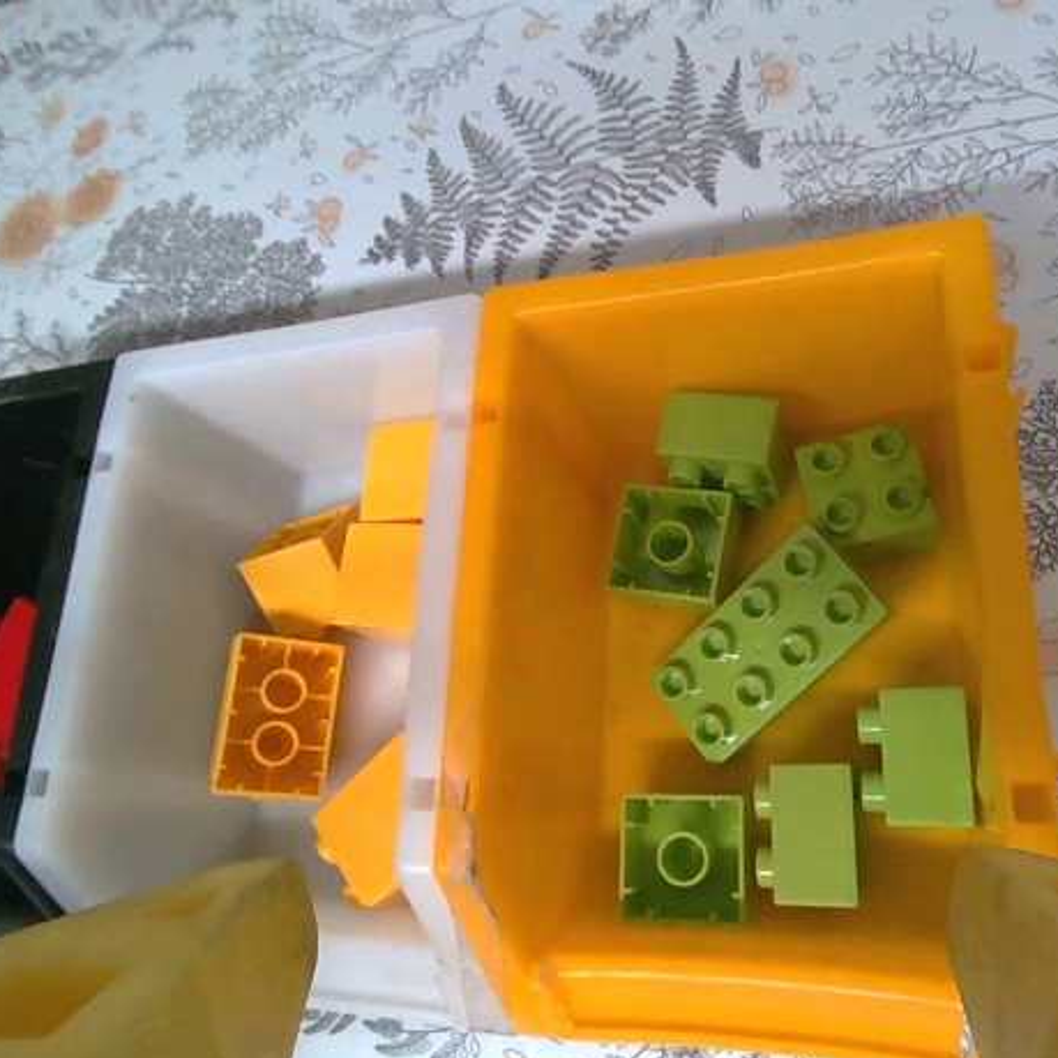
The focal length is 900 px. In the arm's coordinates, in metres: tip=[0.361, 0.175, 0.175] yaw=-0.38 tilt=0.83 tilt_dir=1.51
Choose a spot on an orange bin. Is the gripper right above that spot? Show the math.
Orange bin: pixel (533, 692)
Spot straight below the gripper: (806, 877)
Offset right in the picture ≈ -0.058 m
Offset up in the picture ≈ 0.043 m
Picture right, in the arm's axes = (cos(yaw), sin(yaw)) = (cos(-0.38), sin(-0.38)) = (0.929, -0.371)
Picture up, in the arm's axes = (-sin(yaw), cos(yaw)) = (0.371, 0.929)
Move = offset right × picture right + offset up × picture up = -0.058 × (0.929, -0.371) + 0.043 × (0.371, 0.929) = (-0.038, 0.061) m
Target = tip + move = (0.361, 0.175) + (-0.038, 0.061) = (0.323, 0.236) m
Length of the move = √((-0.038)² + 0.061²) = 0.072 m
Lined up (within 0.02 m)? 0.072 ≥ 0.02, so no
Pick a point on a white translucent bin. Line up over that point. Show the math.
White translucent bin: pixel (174, 441)
Spot straight below the gripper: (806, 877)
Offset right in the picture ≈ -0.174 m
Offset up in the picture ≈ 0.125 m
Picture right, in the arm's axes = (cos(yaw), sin(yaw)) = (cos(-0.38), sin(-0.38)) = (0.929, -0.371)
Picture up, in the arm's axes = (-sin(yaw), cos(yaw)) = (0.371, 0.929)
Move = offset right × picture right + offset up × picture up = -0.174 × (0.929, -0.371) + 0.125 × (0.371, 0.929) = (-0.115, 0.181) m
Target = tip + move = (0.361, 0.175) + (-0.115, 0.181) = (0.246, 0.356) m
Length of the move = √((-0.115)² + 0.181²) = 0.214 m
Lined up before moving (within 0.02 m)? 0.214 ≥ 0.02, so no
